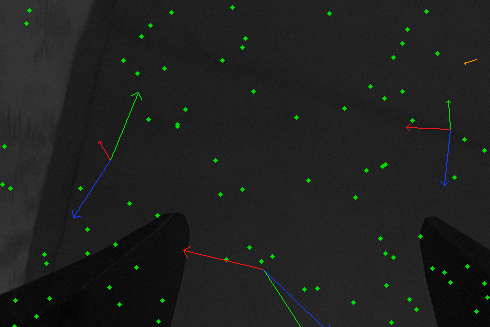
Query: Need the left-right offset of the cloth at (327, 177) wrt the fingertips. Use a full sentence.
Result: The left/right displacement of the cloth at (327, 177) relative to the tool tip is 1.5 centimetres to the right.
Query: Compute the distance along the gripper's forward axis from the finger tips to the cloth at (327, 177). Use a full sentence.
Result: Along where the gripper points, the separation between its tips and the cloth at (327, 177) is 10.7 centimetres.
